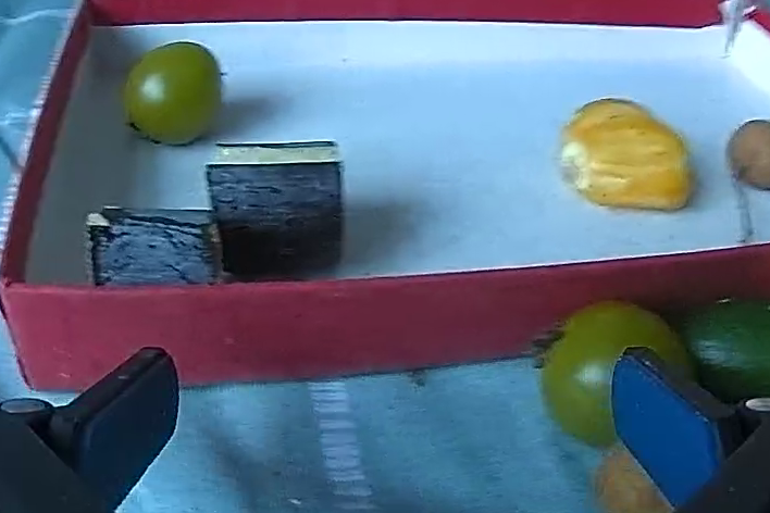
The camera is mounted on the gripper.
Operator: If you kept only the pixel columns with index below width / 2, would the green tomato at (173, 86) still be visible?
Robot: yes
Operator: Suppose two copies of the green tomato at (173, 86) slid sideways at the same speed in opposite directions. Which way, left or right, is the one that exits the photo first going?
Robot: left
